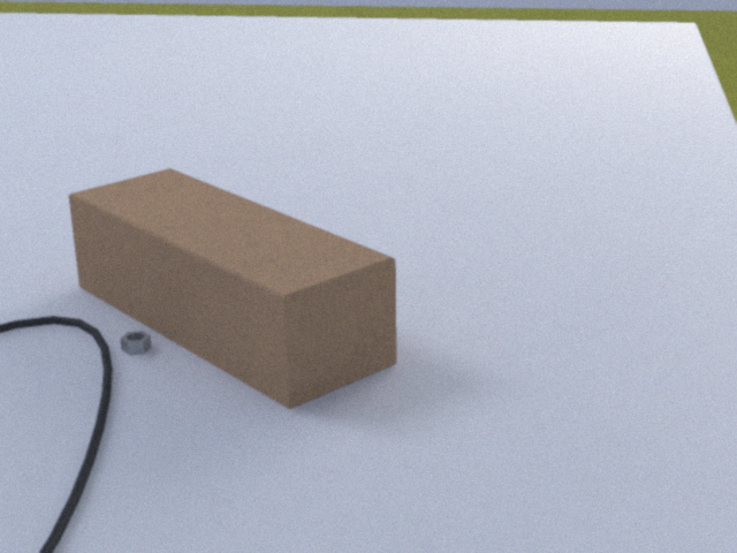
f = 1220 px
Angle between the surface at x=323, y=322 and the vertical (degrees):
0
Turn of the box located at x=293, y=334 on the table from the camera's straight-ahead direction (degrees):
41
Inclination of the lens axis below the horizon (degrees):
23
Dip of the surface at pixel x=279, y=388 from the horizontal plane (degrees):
90
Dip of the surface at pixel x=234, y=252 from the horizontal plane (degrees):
0
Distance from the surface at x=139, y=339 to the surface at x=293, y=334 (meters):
0.08
